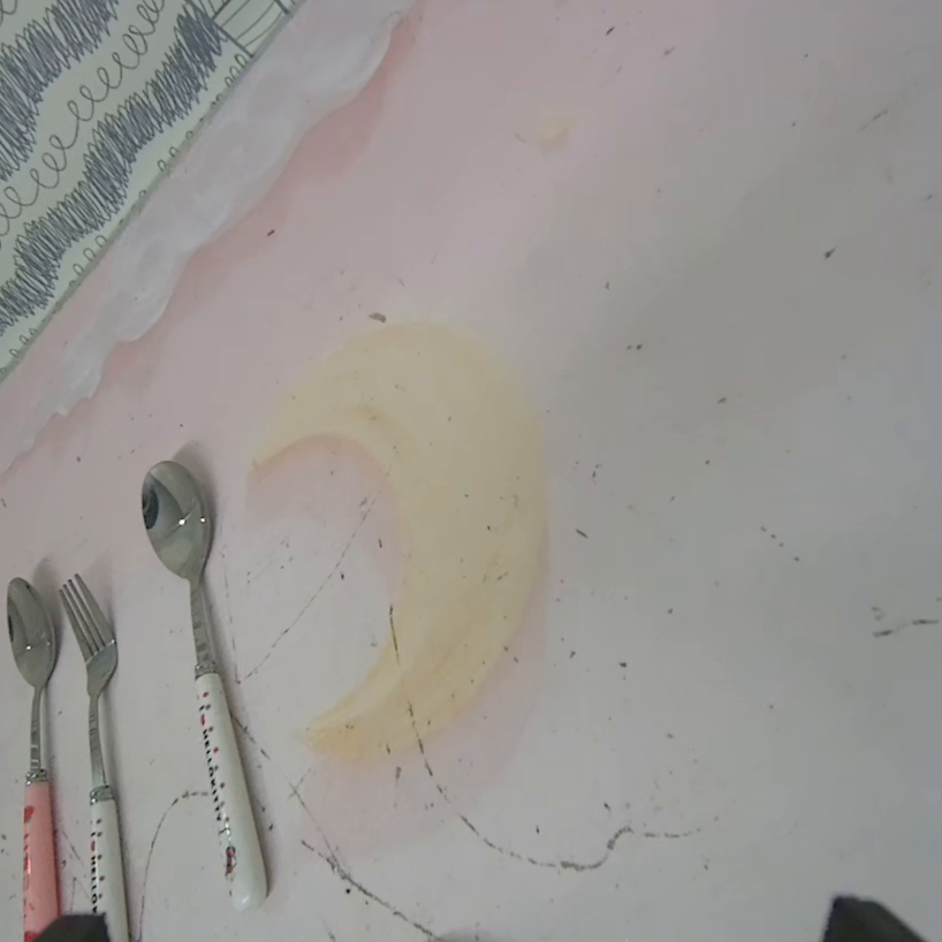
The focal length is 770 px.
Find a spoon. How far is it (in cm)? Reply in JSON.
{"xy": [173, 501], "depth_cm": 33.6}
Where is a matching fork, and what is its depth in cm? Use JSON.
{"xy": [96, 640], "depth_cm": 37.1}
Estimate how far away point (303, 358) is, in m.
0.329
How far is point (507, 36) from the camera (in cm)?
30.1
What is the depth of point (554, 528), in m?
0.238
